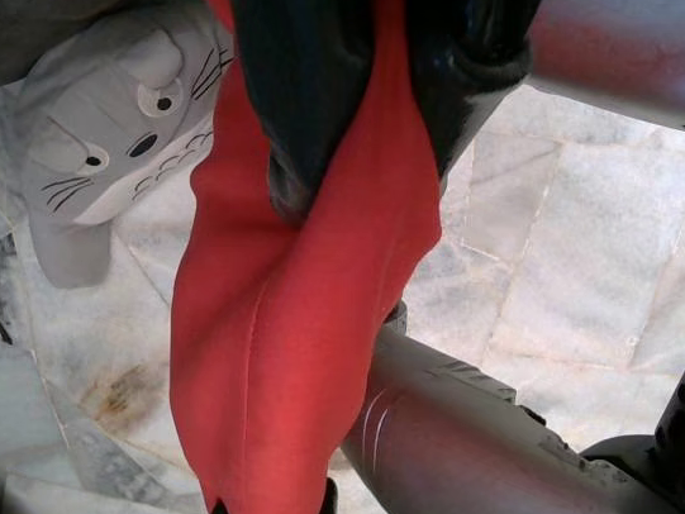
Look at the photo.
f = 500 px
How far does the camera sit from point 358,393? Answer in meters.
0.079 meters

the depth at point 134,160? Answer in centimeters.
64.4 centimeters

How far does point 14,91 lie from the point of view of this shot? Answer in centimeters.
69.3 centimeters

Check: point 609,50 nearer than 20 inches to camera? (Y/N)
Y

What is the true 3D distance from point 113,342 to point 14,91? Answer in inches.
16.5 inches

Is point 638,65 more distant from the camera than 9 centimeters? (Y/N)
Y

